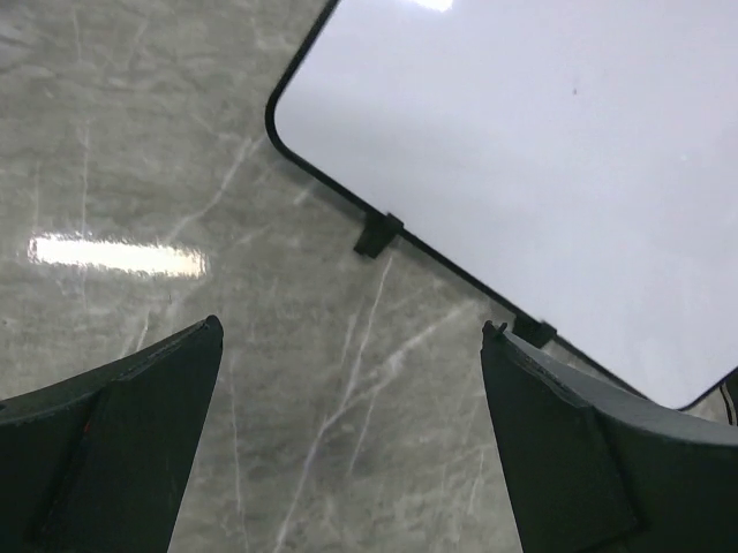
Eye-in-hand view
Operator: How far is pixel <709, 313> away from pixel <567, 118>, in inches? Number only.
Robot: 7.9
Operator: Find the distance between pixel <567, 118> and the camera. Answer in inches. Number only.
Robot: 10.5
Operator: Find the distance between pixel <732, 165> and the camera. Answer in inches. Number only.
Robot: 10.8
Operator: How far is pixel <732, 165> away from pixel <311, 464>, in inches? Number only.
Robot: 12.7
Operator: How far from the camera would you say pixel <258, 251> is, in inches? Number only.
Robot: 11.4
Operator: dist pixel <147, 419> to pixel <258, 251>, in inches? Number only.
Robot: 7.7
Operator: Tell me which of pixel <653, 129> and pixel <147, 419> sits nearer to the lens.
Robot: pixel <147, 419>
